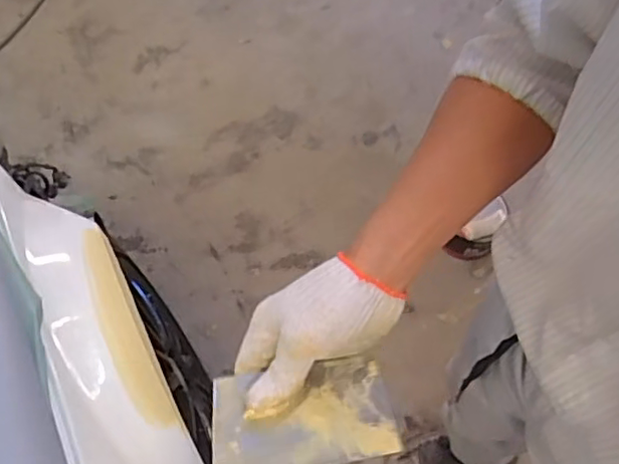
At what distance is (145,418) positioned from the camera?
2.534 feet

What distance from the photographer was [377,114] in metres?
1.730

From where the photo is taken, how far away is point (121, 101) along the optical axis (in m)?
1.759

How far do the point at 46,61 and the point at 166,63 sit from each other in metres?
0.396

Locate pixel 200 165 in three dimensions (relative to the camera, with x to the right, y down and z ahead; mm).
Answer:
(-309, -190, 1703)

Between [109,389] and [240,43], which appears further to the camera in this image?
[240,43]

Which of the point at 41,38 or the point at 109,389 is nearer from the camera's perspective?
the point at 109,389

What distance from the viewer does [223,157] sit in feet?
5.618

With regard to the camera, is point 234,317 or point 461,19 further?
point 461,19

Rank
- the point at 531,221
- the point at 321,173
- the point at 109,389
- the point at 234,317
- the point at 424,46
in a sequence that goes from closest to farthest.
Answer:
the point at 531,221 → the point at 109,389 → the point at 234,317 → the point at 321,173 → the point at 424,46

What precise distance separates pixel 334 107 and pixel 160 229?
602 millimetres

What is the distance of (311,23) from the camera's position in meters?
1.893

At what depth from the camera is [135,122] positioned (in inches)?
68.76

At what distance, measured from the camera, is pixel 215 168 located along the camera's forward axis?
1.699 metres

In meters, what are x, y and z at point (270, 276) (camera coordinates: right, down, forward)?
(-0.100, 0.114, 1.568)

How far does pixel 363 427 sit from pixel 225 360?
3.398ft

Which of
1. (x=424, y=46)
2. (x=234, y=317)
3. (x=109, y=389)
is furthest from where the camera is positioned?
(x=424, y=46)

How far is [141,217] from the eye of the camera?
1.624 meters

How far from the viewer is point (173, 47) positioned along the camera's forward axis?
1893 millimetres

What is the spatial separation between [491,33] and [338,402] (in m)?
0.294

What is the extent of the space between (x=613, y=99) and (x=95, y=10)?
200.3cm

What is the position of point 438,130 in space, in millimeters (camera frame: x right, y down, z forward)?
(94, -75, 445)

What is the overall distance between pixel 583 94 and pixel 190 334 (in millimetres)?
1285
